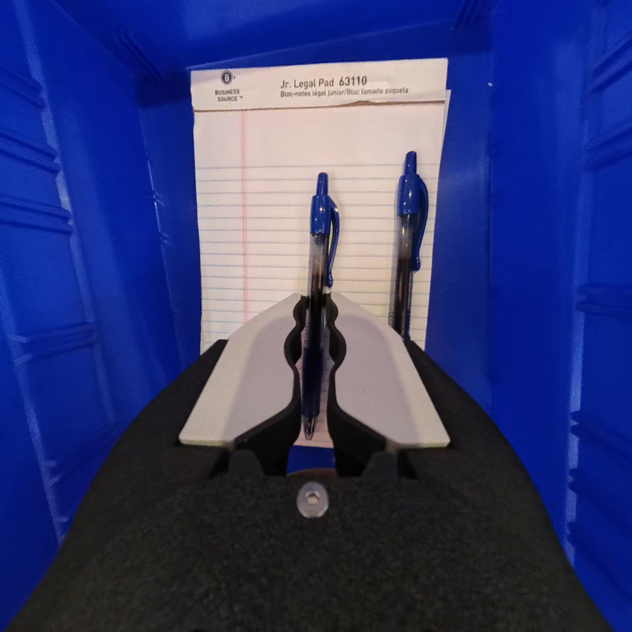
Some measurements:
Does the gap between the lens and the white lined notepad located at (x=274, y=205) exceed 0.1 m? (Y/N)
Y

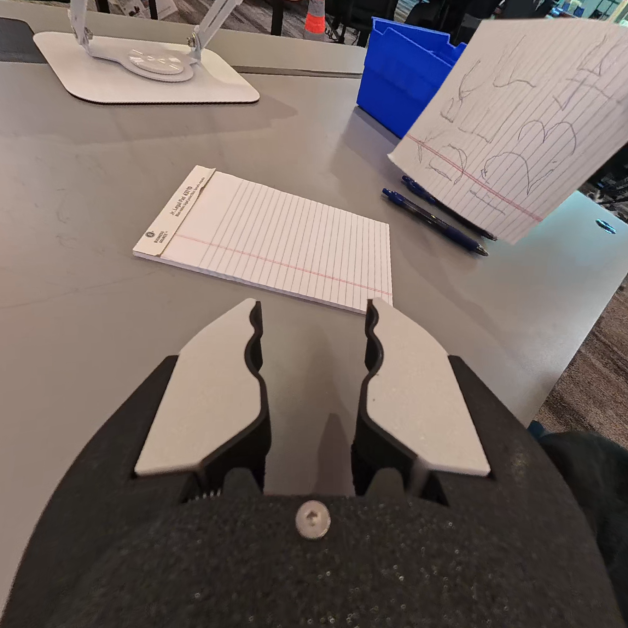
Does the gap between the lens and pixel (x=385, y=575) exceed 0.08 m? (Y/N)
N

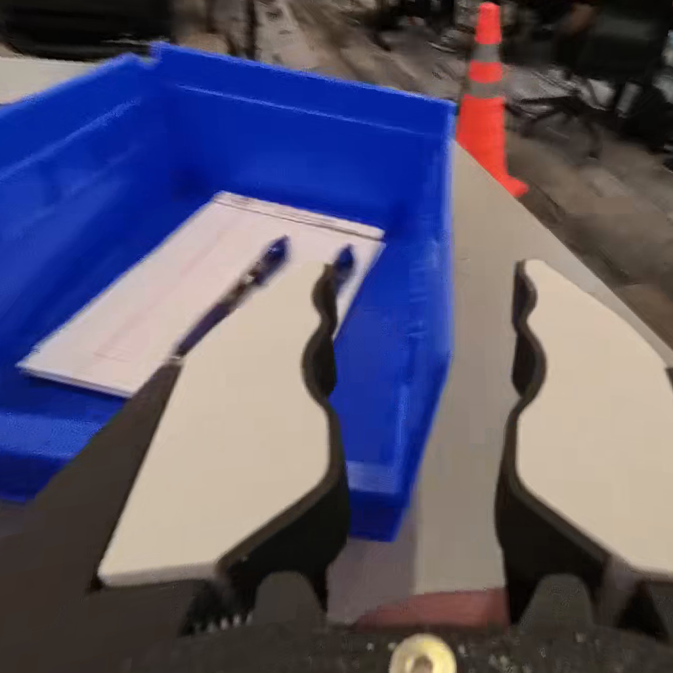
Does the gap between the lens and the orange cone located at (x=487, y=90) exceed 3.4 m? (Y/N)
N

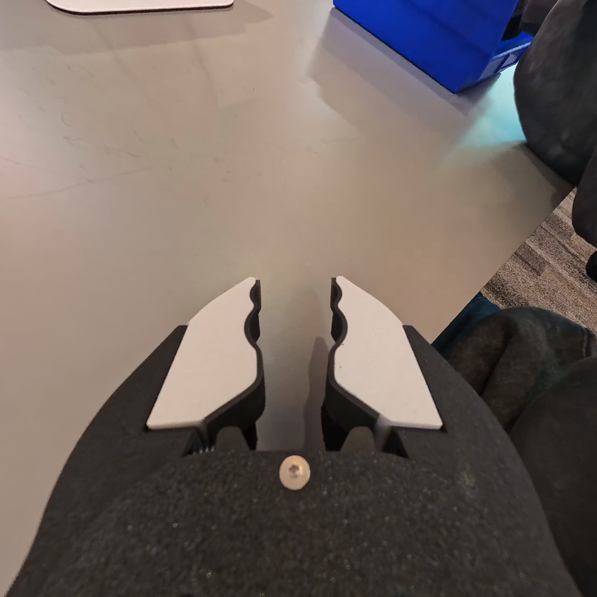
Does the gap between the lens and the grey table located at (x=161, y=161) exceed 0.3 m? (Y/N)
N

